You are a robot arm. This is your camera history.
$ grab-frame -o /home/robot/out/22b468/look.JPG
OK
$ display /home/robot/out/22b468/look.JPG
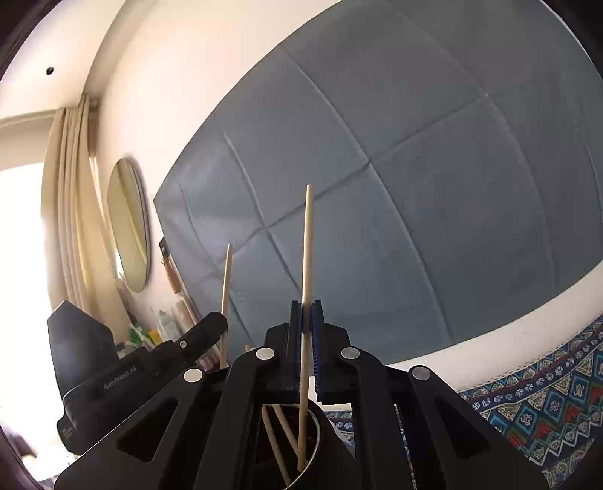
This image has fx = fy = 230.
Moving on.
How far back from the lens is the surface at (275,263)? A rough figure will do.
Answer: Approx. 41 centimetres
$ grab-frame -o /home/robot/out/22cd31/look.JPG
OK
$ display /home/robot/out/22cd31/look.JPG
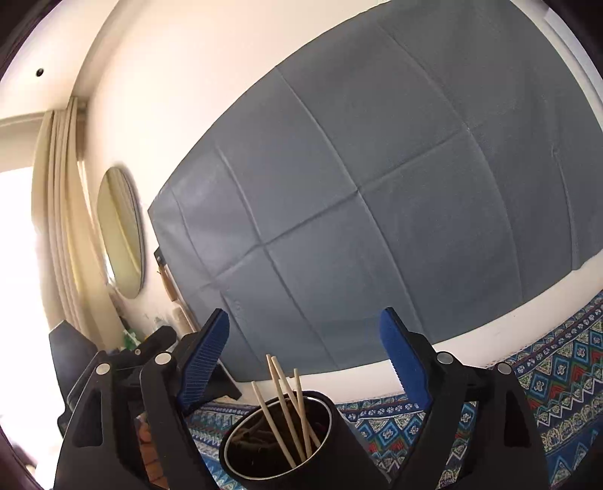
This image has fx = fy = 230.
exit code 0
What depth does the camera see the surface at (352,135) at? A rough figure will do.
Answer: Approx. 33 centimetres
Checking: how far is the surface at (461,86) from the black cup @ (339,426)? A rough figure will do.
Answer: Approx. 46 centimetres
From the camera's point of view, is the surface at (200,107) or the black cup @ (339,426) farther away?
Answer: The surface at (200,107)
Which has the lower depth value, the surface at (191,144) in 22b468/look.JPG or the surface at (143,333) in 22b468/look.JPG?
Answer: The surface at (191,144) in 22b468/look.JPG
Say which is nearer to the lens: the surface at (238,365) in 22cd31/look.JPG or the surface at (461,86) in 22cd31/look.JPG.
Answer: The surface at (461,86) in 22cd31/look.JPG
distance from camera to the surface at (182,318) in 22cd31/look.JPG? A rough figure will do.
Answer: Approx. 63 centimetres
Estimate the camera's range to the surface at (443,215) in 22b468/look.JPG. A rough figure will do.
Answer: Approx. 26 centimetres
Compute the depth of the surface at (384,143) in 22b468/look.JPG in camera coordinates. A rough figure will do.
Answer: Approx. 28 centimetres
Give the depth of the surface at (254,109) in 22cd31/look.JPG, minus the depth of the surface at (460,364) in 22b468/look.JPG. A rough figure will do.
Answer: 13 centimetres
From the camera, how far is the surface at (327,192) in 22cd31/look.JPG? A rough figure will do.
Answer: Approx. 37 centimetres
